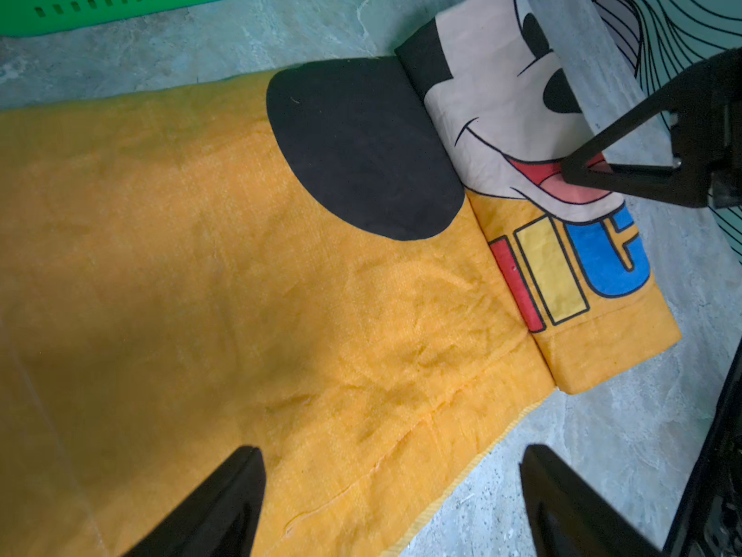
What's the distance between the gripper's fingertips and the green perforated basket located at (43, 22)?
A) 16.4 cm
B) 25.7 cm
B) 25.7 cm
